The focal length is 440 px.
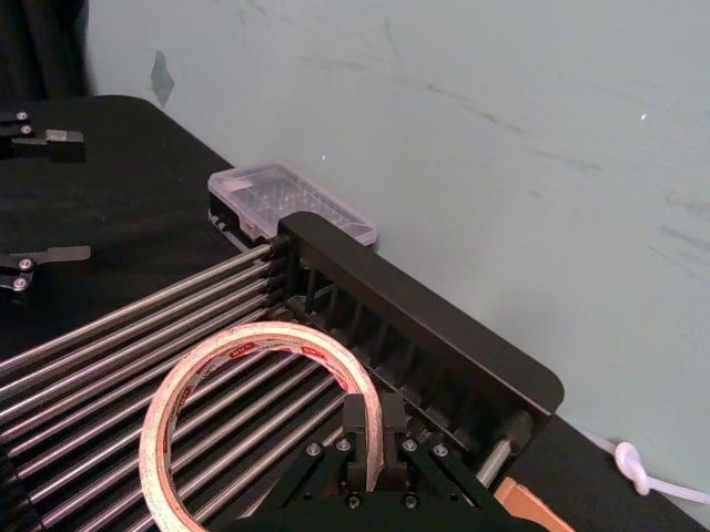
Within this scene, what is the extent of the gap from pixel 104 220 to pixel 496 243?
1.199ft

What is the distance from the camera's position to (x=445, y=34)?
300 millimetres

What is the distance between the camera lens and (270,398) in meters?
0.285

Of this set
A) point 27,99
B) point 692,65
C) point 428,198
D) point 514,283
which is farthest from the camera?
point 27,99

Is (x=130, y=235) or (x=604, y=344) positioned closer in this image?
(x=604, y=344)

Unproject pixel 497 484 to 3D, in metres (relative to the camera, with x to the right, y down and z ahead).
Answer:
(0.077, 0.117, 0.238)

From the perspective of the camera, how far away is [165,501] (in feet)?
0.511

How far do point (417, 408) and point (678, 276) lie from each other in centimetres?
17.6

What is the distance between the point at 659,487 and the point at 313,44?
1.429ft

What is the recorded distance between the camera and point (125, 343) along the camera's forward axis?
10.30 inches

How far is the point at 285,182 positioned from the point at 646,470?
382 millimetres

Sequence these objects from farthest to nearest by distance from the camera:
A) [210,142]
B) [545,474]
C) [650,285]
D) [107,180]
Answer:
[210,142] → [107,180] → [545,474] → [650,285]

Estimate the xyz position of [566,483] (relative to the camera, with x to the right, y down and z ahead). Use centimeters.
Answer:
(13.9, 14.1, 28.9)

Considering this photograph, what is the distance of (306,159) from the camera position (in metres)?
0.454

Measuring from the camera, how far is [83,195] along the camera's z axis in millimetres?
451

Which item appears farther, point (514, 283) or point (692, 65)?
point (514, 283)

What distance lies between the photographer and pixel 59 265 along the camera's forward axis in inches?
8.38

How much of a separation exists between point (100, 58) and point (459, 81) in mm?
729

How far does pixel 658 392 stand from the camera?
0.927 ft

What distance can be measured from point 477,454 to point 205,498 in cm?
16.0

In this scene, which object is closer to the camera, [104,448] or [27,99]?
[104,448]

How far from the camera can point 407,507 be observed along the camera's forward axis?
11.9 cm

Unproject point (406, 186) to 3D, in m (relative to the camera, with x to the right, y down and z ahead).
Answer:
(0.042, -0.073, 0.373)
